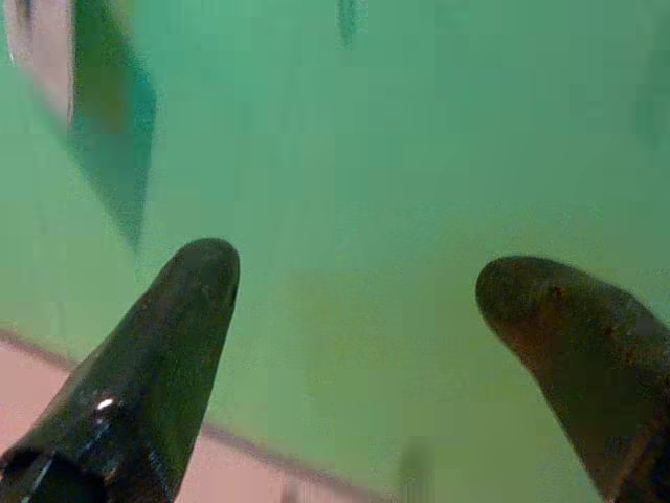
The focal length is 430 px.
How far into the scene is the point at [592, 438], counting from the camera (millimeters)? about 69 millimetres
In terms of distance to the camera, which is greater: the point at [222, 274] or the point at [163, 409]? the point at [222, 274]
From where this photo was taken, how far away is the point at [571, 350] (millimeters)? about 73 millimetres
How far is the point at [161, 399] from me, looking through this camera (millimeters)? about 61 millimetres
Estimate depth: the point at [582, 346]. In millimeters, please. about 70 millimetres
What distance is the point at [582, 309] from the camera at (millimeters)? about 72 millimetres
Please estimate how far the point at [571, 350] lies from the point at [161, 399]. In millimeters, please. about 67 millimetres
